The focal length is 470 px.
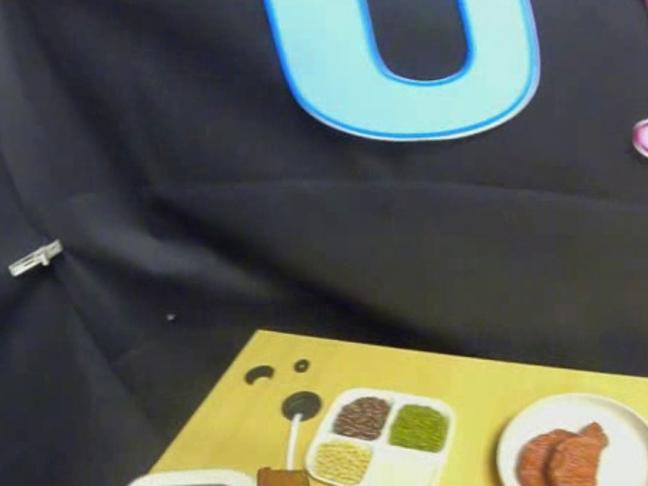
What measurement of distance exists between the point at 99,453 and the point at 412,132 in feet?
2.85

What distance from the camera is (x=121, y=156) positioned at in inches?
27.40

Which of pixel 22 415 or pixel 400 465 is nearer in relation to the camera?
pixel 400 465

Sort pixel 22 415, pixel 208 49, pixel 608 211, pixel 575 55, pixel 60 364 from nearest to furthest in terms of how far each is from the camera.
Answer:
pixel 575 55, pixel 608 211, pixel 208 49, pixel 22 415, pixel 60 364

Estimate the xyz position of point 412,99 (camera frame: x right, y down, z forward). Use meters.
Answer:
(0.100, -0.191, 0.510)

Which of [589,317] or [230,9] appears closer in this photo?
[230,9]

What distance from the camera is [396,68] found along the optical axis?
0.49 metres

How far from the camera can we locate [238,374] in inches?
26.84

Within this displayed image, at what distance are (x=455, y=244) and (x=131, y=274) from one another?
55.8 centimetres

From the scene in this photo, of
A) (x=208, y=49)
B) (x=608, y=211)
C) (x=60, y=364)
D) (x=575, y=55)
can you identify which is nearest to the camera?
(x=575, y=55)

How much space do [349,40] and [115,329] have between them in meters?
0.72

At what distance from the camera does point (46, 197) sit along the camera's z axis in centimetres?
71.0

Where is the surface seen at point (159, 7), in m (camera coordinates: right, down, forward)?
(-0.204, -0.374, 0.528)

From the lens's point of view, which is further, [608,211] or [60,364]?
[60,364]

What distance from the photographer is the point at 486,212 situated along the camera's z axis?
0.55 m

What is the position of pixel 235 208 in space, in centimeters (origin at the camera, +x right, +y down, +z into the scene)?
(-12.8, -6.1, 68.6)

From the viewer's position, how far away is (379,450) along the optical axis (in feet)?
1.59

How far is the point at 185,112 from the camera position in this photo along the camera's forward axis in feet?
2.02

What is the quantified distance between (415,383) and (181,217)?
1.511 ft

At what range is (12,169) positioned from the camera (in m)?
0.66

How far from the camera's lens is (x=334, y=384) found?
62.9cm

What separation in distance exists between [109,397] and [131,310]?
0.21 metres

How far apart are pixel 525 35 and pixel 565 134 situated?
0.436 ft
